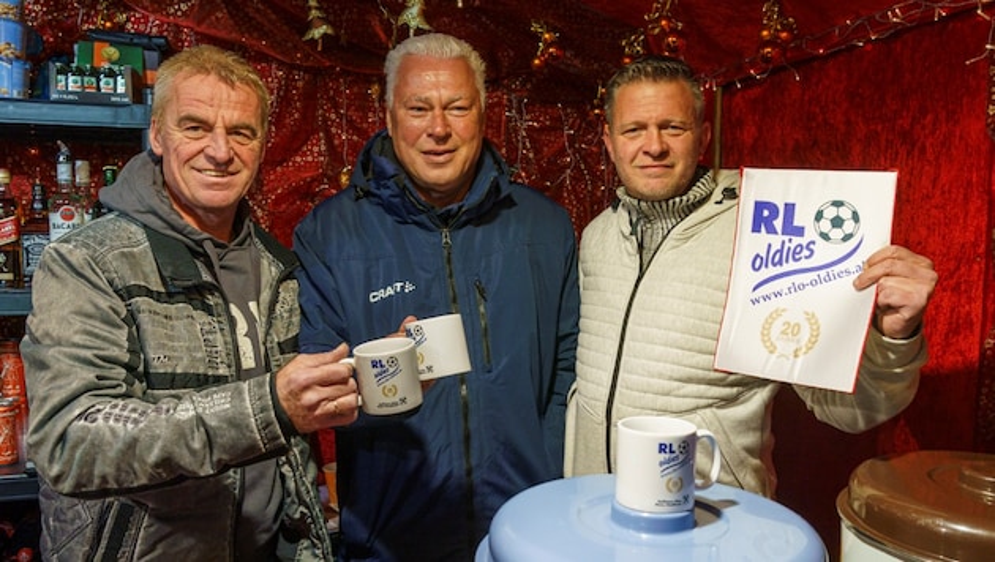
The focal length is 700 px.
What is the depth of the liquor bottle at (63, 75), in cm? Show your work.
Edge pixels: (62, 62), (61, 91)
True span ≈ 8.8 cm
Span in pixels = √((62 − 61)² + (91 − 62)²) = 29 px
Depth = focal length × true span ÷ span in pixels = 700 × 8.8 ÷ 29 = 212.4 cm
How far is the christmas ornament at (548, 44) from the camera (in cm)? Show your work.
Edge pixels: (536, 20), (538, 68)
True span ≈ 21.4 cm
Span in pixels = √((538 − 536)² + (68 − 20)²) = 48 px
Depth = focal length × true span ÷ span in pixels = 700 × 21.4 ÷ 48 = 312.1 cm
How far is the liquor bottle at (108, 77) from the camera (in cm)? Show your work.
Edge pixels: (107, 64), (106, 93)
True span ≈ 9.0 cm
Span in pixels = √((107 − 106)² + (93 − 64)²) = 29 px
Depth = focal length × true span ÷ span in pixels = 700 × 9.0 ÷ 29 = 217.2 cm
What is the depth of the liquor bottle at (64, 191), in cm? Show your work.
Edge pixels: (61, 140), (61, 236)
True span ≈ 30.6 cm
Span in pixels = 236 − 140 = 96 px
Depth = focal length × true span ÷ span in pixels = 700 × 30.6 ÷ 96 = 223.1 cm
